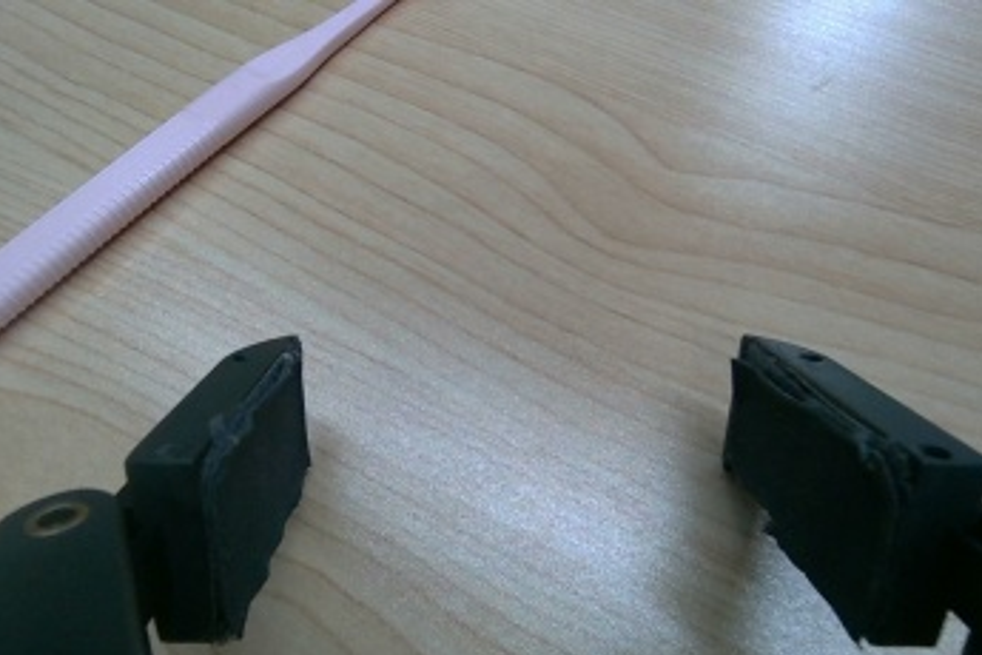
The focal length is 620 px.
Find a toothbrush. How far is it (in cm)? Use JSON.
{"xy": [118, 200], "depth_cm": 12.9}
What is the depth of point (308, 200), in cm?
13.5
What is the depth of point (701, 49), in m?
0.160
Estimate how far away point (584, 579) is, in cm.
9.6
